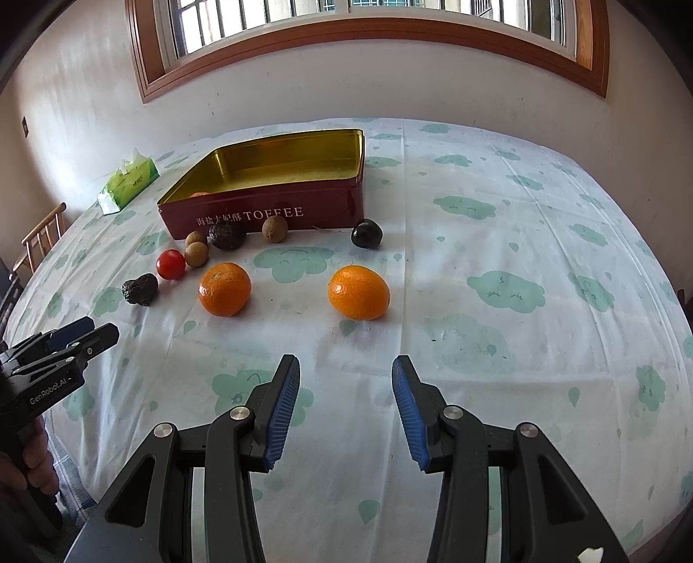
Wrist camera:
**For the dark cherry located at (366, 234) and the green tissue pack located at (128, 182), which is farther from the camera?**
the green tissue pack

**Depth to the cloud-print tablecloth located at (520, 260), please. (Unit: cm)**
approx. 21 cm

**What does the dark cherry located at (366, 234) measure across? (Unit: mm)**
approx. 25 mm

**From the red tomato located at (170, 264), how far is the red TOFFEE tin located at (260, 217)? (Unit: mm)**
approx. 100 mm

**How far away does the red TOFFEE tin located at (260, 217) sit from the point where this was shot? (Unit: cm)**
approx. 25 cm

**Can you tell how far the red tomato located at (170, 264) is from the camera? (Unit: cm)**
approx. 21 cm

